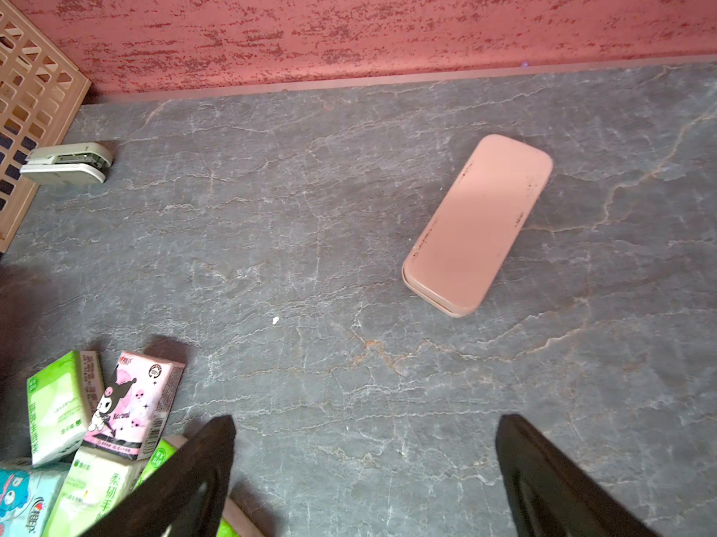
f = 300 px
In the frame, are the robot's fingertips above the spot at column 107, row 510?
Yes.
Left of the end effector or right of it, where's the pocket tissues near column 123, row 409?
Left.
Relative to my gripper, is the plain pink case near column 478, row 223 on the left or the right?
Right.
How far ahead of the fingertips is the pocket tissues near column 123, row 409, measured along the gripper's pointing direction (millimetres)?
Approximately 111 millimetres.
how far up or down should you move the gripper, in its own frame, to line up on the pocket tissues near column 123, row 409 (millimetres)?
Down by 128 millimetres.
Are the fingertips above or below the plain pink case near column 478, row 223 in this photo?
Below.
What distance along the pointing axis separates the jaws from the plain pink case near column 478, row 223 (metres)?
Approximately 0.186 metres.
